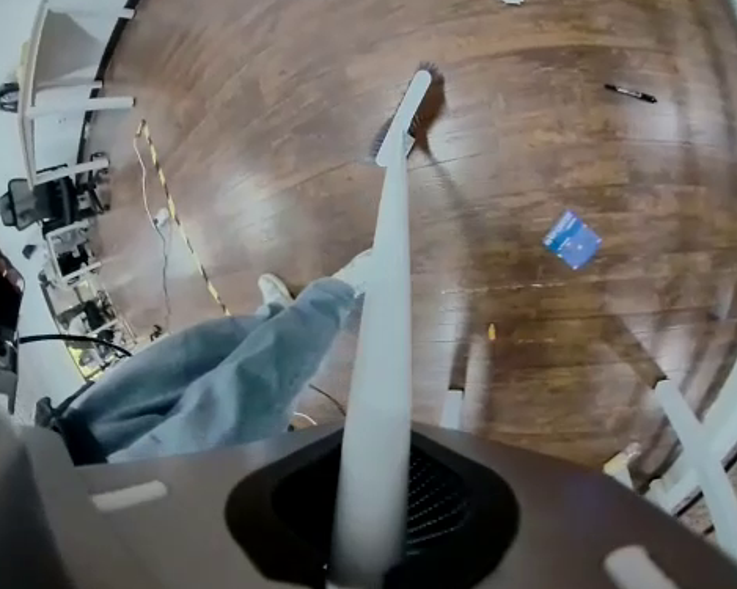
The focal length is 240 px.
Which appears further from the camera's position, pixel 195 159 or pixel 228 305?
pixel 228 305

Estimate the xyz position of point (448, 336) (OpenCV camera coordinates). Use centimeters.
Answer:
(24.9, 13.3, 70.6)

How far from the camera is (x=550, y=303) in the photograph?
536 mm

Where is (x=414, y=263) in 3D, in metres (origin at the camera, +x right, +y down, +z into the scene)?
(0.128, -0.090, 0.659)

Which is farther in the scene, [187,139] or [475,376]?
[187,139]

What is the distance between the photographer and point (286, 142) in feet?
2.176

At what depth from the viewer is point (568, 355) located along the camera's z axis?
55.9 cm

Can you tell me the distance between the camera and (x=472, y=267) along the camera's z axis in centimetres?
59.5

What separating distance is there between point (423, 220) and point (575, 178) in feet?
1.280

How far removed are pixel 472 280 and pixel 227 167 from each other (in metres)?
0.976

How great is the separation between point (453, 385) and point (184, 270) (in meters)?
1.554

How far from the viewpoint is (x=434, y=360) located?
30.03 inches

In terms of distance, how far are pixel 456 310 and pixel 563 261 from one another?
0.318m

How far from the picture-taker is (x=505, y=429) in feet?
2.474

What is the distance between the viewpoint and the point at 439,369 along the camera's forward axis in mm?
770

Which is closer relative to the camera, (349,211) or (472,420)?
(349,211)

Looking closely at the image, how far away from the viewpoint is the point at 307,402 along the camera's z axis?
1205 mm
